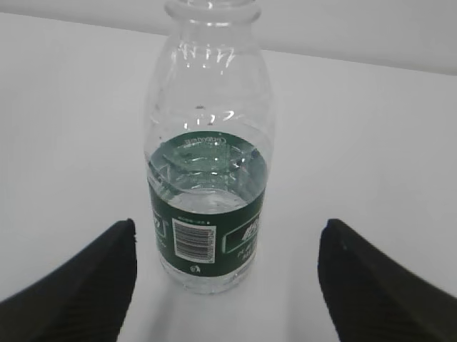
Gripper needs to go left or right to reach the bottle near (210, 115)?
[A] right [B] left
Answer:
B
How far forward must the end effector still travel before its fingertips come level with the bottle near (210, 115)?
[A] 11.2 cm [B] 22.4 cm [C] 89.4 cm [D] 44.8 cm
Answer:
B
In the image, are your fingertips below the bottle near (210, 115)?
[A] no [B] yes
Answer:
B
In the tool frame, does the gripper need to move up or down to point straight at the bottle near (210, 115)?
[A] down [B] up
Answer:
A
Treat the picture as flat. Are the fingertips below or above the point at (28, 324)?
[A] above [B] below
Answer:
A
